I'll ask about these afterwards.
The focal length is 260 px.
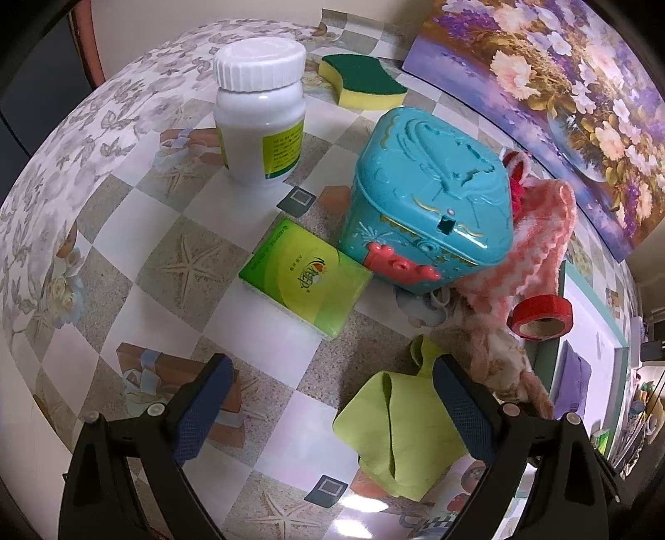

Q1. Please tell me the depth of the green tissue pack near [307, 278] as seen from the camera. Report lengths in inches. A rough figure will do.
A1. 5 inches

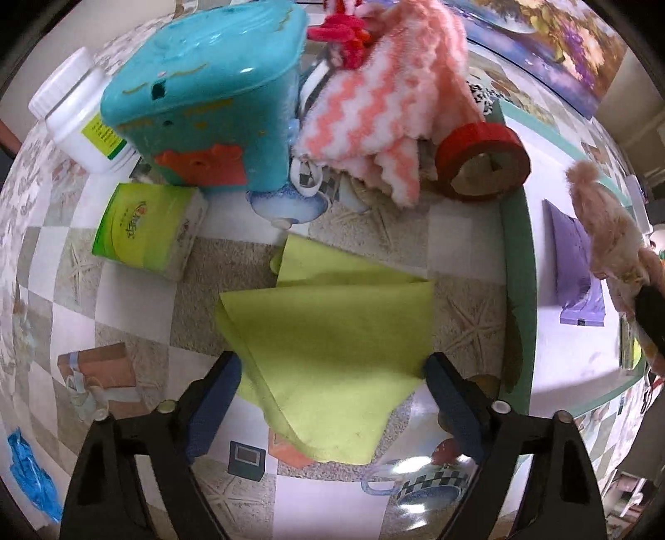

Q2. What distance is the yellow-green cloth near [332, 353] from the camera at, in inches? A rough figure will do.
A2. 4 inches

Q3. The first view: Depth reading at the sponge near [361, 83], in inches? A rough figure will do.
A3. 8 inches

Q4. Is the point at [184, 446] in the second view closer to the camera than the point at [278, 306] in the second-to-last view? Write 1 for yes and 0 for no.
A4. 1

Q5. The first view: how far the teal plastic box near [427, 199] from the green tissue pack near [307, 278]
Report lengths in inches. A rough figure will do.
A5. 3 inches

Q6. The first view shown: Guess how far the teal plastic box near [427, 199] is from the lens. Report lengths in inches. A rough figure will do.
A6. 4 inches

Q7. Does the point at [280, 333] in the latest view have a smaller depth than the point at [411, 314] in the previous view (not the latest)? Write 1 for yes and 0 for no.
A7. 1

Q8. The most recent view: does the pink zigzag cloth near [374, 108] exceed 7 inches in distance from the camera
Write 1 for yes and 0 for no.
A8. 0

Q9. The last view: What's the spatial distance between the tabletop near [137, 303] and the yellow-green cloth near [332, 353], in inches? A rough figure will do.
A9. 5 inches

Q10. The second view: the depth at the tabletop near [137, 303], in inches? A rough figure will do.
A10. 5 inches

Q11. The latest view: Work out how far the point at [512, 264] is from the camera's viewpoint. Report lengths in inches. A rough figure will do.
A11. 5 inches

